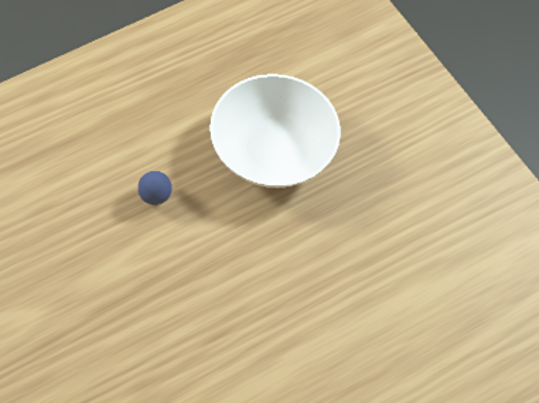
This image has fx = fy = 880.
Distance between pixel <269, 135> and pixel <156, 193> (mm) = 168 millimeters
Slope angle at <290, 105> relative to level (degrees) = 46°
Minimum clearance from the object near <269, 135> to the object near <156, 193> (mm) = 63 millimeters
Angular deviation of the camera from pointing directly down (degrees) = 28°
